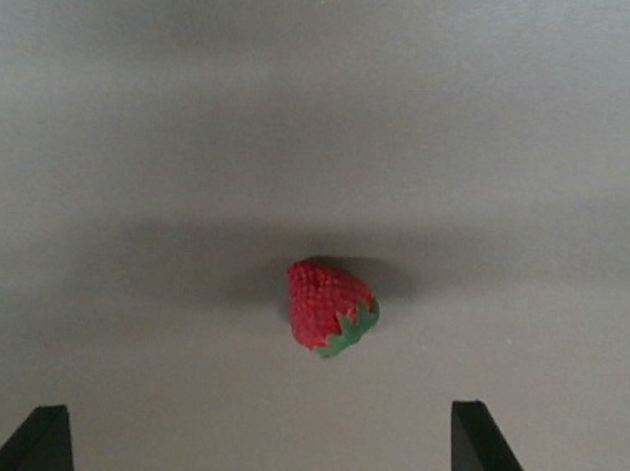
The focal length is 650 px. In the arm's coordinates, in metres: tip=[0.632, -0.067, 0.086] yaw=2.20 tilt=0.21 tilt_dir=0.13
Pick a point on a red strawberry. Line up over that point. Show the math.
Red strawberry: pixel (331, 306)
Where the gripper would land: (299, 259)
Error right in the picture ≈ 0.014 m
Error up in the picture ≈ -0.014 m
Picture right, in the arm's axes = (cos(yaw), sin(yaw)) = (cos(2.20), sin(2.20)) = (-0.589, 0.808)
Picture up, in the arm's axes = (-sin(yaw), cos(yaw)) = (-0.808, -0.589)
Move = error right · picture right + error up · picture up = 0.014 · (-0.589, 0.808) + (-0.014) · (-0.808, -0.589) = (0.003, 0.020) m
Target = tip + move = (0.632, -0.067) + (0.003, 0.020) = (0.635, -0.047) m
Distance to move = √(0.003² + 0.020²) = 0.02022 m
Lined up before moving (within 0.02 m)? 0.02022 ≥ 0.02, so no
